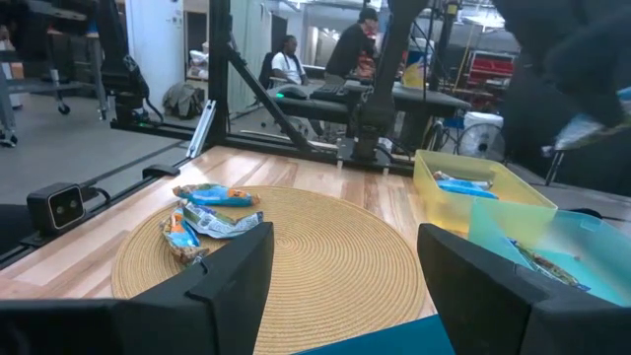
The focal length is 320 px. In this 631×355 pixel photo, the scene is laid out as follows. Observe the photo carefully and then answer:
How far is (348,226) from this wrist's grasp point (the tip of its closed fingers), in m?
0.389

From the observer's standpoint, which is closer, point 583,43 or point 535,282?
point 535,282

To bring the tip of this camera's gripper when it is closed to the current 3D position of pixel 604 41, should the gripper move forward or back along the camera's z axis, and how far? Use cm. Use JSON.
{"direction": "forward", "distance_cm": 13.7}

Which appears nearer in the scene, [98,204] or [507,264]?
[507,264]

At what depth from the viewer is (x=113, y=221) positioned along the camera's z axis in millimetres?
424

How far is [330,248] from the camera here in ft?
1.407

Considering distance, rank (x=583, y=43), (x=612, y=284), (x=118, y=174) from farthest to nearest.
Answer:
(x=118, y=174), (x=612, y=284), (x=583, y=43)

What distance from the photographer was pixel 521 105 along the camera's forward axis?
3.137m

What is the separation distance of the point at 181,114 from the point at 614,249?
3836 millimetres

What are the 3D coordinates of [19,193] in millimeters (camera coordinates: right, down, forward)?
(-1697, 86, 1810)

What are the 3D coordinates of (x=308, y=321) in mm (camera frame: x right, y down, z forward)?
(-8, 139, 310)

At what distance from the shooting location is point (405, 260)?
0.423 m

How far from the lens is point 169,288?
61 millimetres

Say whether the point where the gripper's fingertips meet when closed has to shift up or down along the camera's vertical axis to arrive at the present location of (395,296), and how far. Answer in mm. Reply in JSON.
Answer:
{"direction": "down", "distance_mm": 113}

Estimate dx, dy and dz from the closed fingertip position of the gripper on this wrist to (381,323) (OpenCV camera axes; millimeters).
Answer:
(54, 126, 209)

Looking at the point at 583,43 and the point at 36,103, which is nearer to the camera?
the point at 583,43

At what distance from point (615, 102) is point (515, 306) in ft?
1.158

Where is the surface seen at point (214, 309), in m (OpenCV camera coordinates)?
(-0.019, 0.024, 0.058)

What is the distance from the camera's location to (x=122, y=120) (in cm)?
78.9

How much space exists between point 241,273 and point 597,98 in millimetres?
379

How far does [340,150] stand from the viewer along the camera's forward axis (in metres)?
0.775

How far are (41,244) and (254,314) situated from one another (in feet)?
1.341

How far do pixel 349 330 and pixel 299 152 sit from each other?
0.515 metres

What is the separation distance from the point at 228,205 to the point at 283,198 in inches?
3.91

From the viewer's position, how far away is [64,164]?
224.2 centimetres

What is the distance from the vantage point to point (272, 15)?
368.5 centimetres

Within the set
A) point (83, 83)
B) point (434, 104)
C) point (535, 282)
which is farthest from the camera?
point (83, 83)
